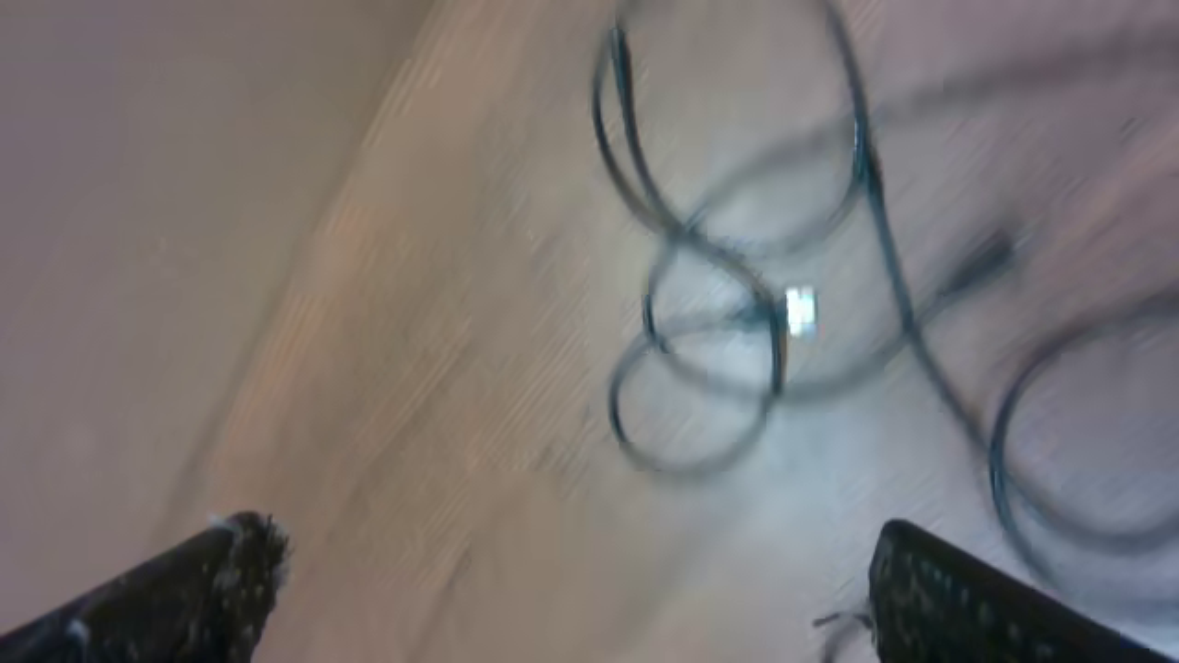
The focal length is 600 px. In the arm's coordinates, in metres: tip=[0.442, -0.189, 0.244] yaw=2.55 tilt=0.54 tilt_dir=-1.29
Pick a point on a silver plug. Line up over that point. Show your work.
Silver plug: pixel (796, 312)
Going straight down, the gripper lands at: (779, 357)
Error right in the image ≈ 0.008 m
Error up in the image ≈ 0.024 m
Image right, in the arm's axes = (cos(yaw), sin(yaw)) = (cos(2.55), sin(2.55)) = (-0.830, 0.558)
Image up, in the arm's axes = (-sin(yaw), cos(yaw)) = (-0.558, -0.830)
Move = error right * image right + error up * image up = 0.008 * (-0.830, 0.558) + 0.024 * (-0.558, -0.830) = (-0.020, -0.015) m
New position = tip + move = (0.442, -0.189) + (-0.020, -0.015) = (0.422, -0.204) m
Length of the move = sqrt((-0.020)^2 + (-0.015)^2) = 0.025 m
Lined up before the move (within 0.02 m)? 0.025 >= 0.02, so no
